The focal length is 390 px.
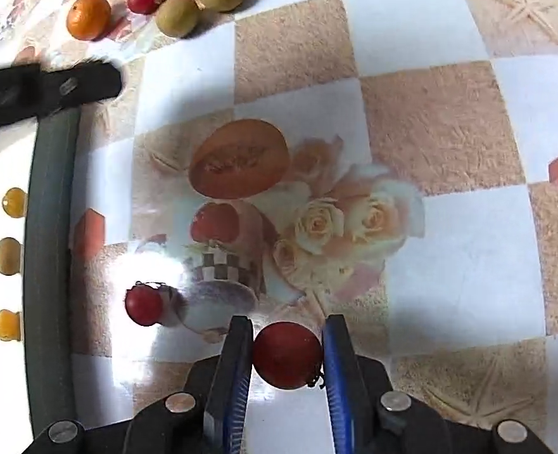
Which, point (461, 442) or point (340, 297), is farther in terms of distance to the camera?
point (340, 297)

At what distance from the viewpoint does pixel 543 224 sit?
0.134 m

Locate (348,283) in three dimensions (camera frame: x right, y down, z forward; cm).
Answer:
(2.9, 2.3, 15.9)

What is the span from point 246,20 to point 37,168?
0.154 meters

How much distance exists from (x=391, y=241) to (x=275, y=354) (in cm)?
7.2

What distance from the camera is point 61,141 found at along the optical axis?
222 mm

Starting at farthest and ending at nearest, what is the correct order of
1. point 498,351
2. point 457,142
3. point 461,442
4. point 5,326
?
1. point 5,326
2. point 457,142
3. point 498,351
4. point 461,442

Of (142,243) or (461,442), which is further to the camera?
(142,243)

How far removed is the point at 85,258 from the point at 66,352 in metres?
0.059

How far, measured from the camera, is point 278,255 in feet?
0.563

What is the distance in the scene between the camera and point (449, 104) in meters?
0.158

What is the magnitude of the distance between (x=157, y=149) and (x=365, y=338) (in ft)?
0.486

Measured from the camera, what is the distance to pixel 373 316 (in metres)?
0.152

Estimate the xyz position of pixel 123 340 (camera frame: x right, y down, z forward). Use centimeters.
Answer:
(-8.4, 6.1, 19.2)

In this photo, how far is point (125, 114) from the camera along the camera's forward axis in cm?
22.6

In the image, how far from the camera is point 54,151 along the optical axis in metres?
0.216

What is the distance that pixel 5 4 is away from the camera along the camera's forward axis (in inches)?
15.26

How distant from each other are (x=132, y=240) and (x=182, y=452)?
0.507ft

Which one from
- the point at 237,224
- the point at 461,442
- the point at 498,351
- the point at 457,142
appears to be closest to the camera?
the point at 461,442

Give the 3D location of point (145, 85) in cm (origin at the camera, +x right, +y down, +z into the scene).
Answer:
(-8.5, -9.0, 22.5)

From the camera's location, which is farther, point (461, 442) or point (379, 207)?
point (379, 207)

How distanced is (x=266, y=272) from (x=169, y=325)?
58mm

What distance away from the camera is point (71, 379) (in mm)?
198
